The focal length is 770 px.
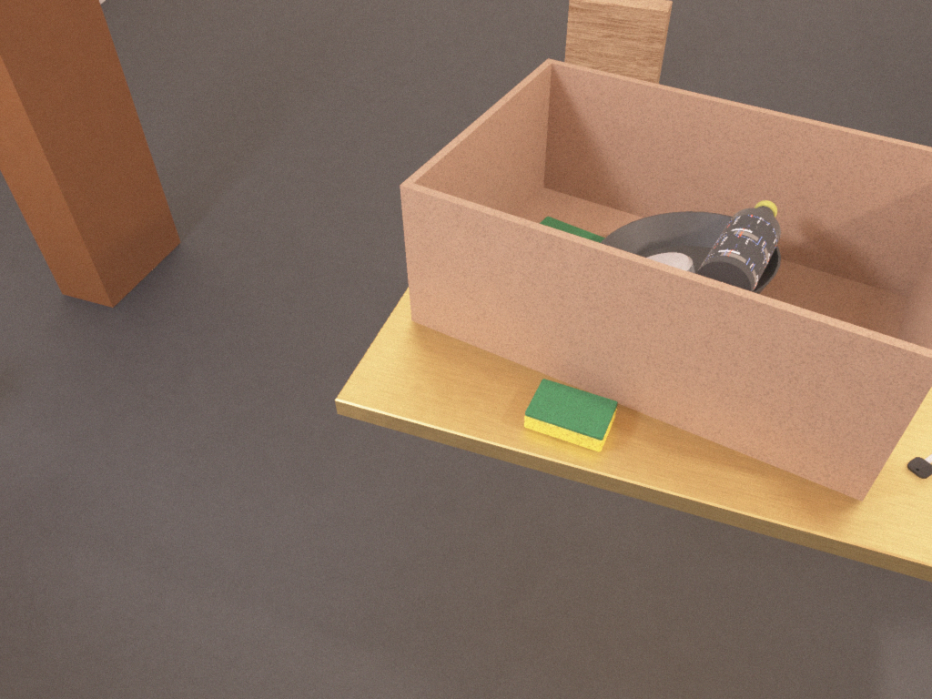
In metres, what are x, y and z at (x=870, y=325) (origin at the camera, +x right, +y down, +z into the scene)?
(0.553, -0.033, 1.055)

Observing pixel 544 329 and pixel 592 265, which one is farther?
pixel 544 329

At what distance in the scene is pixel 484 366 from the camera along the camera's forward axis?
101.5 centimetres

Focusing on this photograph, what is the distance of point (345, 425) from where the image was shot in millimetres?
1773

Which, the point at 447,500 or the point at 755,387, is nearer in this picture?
the point at 755,387

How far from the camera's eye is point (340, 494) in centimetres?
163.7

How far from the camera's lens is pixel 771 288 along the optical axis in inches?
43.87

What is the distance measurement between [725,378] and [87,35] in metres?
1.671

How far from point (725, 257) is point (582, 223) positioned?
37.4 centimetres

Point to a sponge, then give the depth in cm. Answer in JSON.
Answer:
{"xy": [571, 414], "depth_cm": 91.7}

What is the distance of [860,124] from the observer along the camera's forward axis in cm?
272.4

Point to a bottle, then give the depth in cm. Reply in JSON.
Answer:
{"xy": [744, 248], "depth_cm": 90.7}

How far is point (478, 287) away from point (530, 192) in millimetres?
360

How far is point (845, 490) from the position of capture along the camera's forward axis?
2.819 feet

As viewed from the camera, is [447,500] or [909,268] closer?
[909,268]

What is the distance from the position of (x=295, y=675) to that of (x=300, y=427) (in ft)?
1.884

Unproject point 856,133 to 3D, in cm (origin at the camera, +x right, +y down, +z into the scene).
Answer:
(50.4, -27.9, 99.7)

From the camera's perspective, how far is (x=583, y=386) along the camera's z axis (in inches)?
38.51

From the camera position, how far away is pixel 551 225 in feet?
3.888
